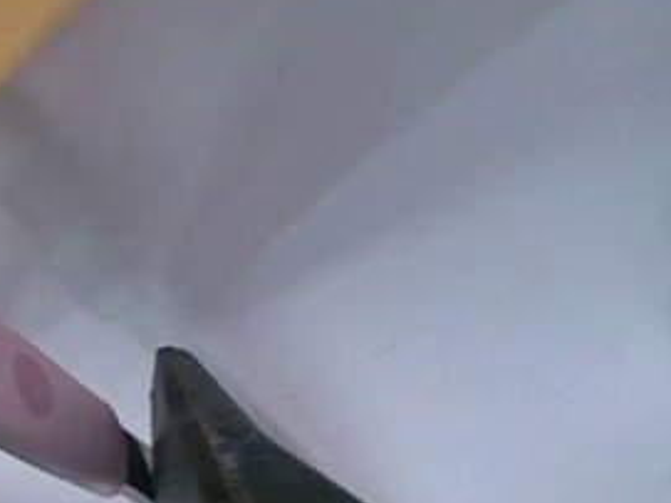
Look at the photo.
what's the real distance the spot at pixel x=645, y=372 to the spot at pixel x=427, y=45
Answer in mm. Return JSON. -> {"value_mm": 80}
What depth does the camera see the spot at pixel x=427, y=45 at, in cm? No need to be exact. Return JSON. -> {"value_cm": 14}
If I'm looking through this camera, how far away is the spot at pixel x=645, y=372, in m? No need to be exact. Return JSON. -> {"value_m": 0.20}
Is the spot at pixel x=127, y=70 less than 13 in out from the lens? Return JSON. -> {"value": true}
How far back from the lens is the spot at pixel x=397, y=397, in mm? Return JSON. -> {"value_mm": 179}
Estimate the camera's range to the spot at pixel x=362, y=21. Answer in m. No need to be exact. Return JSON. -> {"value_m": 0.14}
